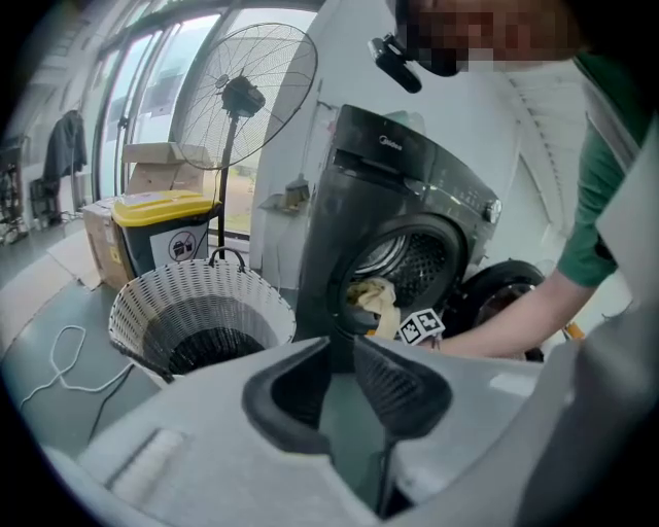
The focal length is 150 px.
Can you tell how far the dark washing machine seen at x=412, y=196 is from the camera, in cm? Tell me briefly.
The distance from the camera to the dark washing machine seen at x=412, y=196 is 29.3 centimetres.
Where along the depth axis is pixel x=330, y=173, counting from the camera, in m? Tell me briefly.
Pixel x=330, y=173 sits 0.263 metres from the camera.
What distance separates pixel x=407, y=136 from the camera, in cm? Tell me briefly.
The depth of pixel x=407, y=136 is 23.9 centimetres.
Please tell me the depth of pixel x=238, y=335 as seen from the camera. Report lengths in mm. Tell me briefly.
Pixel x=238, y=335 is at a depth of 521 millimetres.
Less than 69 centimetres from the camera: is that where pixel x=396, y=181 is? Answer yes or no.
Yes.
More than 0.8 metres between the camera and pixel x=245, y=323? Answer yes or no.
No.
